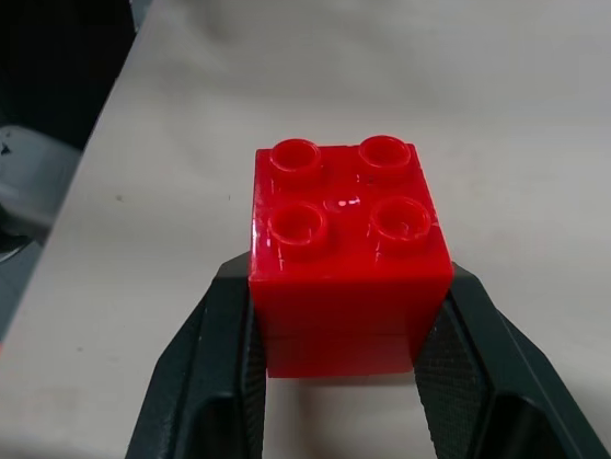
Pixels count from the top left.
Need depth of the spot at (x=382, y=3) from the camera. 21.5 centimeters
Distance between the spot at (x=426, y=312) and the spot at (x=426, y=190) please 2.2 centimeters
Between the spot at (x=188, y=188) and the spot at (x=439, y=287), what's closest to the camera? the spot at (x=439, y=287)
I want the depth gap: how far behind the spot at (x=283, y=169) is the spot at (x=52, y=273)? 4.8 centimeters
Please determine how far apart the spot at (x=382, y=3) and the spot at (x=283, y=169) are. 17.6 centimeters
How far is the spot at (x=426, y=190) from me, looking through this camera? 7.9 centimeters
